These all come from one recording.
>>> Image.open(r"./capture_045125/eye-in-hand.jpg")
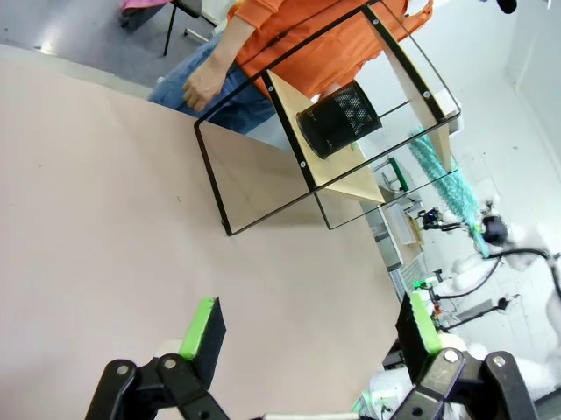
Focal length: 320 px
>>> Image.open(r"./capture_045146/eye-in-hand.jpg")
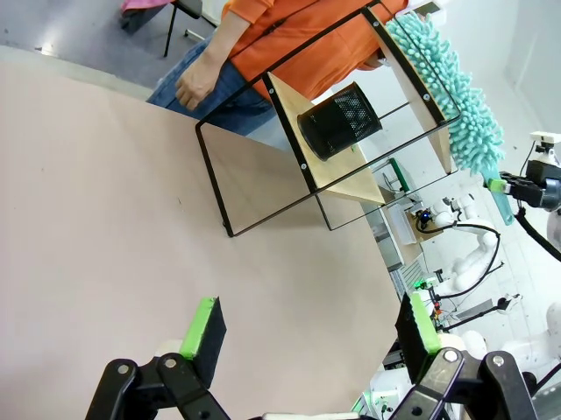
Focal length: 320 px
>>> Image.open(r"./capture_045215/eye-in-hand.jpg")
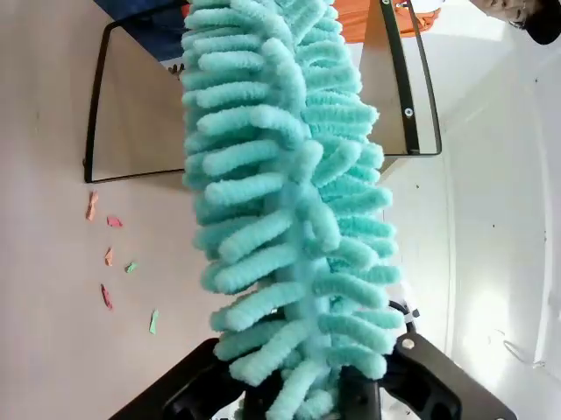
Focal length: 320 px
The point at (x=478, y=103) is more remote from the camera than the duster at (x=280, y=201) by 2.954 metres.
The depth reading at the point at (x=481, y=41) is 2.309 metres.
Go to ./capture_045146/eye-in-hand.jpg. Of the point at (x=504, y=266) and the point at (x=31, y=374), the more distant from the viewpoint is the point at (x=504, y=266).
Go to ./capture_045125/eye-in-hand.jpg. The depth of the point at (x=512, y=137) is 3.365 metres.
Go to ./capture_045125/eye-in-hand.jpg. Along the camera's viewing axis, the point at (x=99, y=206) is 0.309 metres out.
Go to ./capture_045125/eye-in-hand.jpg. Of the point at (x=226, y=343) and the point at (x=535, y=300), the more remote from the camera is the point at (x=535, y=300).
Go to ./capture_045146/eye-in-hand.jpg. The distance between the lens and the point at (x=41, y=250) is 0.235 metres.
